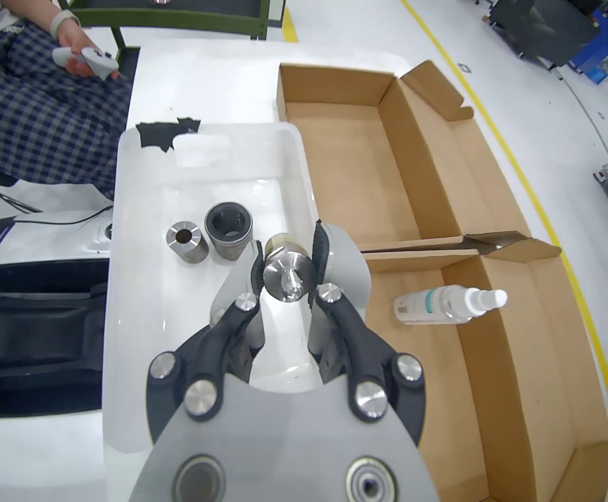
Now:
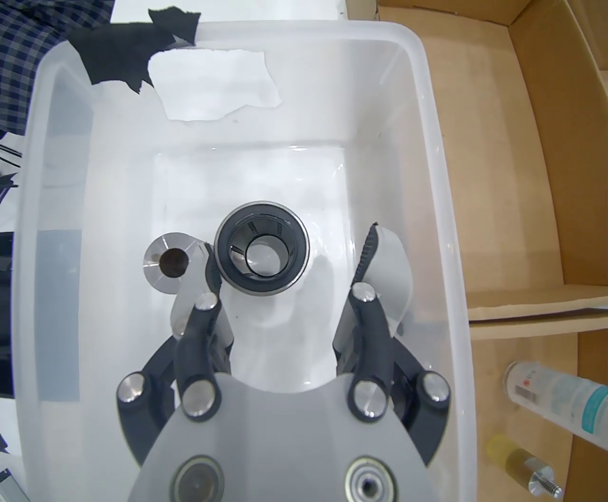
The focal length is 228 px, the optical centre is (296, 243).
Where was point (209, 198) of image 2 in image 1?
[198, 211]
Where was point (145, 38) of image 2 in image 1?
[173, 129]
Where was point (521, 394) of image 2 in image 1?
[401, 312]
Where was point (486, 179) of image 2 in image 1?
[365, 193]
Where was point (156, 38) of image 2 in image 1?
[179, 129]
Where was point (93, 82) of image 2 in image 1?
[142, 146]
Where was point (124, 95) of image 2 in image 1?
[156, 153]
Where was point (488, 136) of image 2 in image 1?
[364, 170]
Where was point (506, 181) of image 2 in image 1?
[377, 193]
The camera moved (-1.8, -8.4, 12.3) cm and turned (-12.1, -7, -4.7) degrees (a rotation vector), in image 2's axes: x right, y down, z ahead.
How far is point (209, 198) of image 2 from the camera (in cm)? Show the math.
In image 1: (198, 211)
Lens distortion: small
Corrected for the turn = (198, 211) rotated by (12.1, 7, 4.7) degrees = (230, 155)
Disparity in y = 155 - 198 = -43 px
Pixels from centre = 155 - 243 = -88 px
Depth = (focal length * move down - pixels from centre * move ahead) / disparity = (228 * (-8.4) - (-88) * 12.3) / (-43) = (-1915.2 - (-1082.4)) / (-43) = -832.8 / (-43) = 19.4 cm
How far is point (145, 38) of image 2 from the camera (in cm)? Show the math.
In image 1: (173, 129)
Lens distortion: too large to triangulate
Depth by eye: about 10.3 cm
